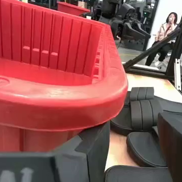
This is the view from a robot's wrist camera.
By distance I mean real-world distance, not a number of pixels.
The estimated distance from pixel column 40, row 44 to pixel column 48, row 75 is 0.119 metres.
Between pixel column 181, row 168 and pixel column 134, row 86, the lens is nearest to pixel column 181, row 168.
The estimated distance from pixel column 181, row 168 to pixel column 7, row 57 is 0.691 metres.
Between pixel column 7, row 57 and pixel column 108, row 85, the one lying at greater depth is pixel column 7, row 57.
